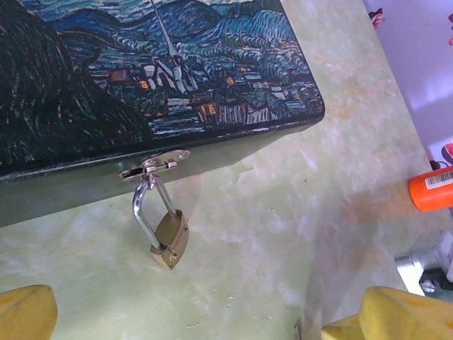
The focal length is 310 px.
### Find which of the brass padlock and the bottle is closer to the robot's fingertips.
Closest is the brass padlock.

